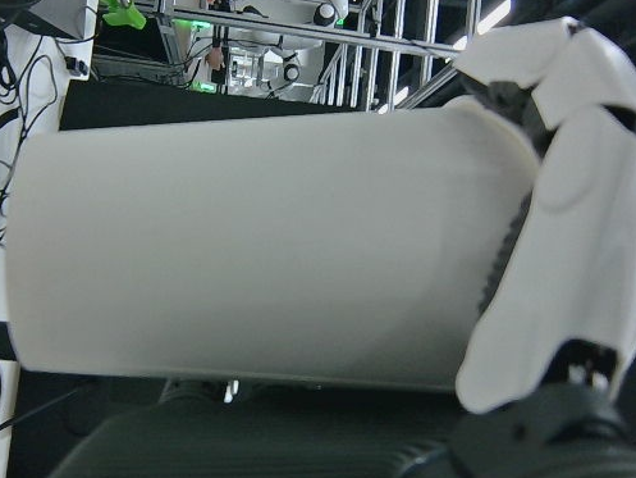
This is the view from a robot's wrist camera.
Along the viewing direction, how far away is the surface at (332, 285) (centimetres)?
It's 11.0cm away.

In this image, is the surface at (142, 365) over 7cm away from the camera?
Yes

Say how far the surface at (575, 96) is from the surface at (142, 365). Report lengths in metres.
That's roughly 0.095m.

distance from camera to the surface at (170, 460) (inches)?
3.2in from the camera.

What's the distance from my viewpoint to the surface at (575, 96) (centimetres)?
8.9cm from the camera.

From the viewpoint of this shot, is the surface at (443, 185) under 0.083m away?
No

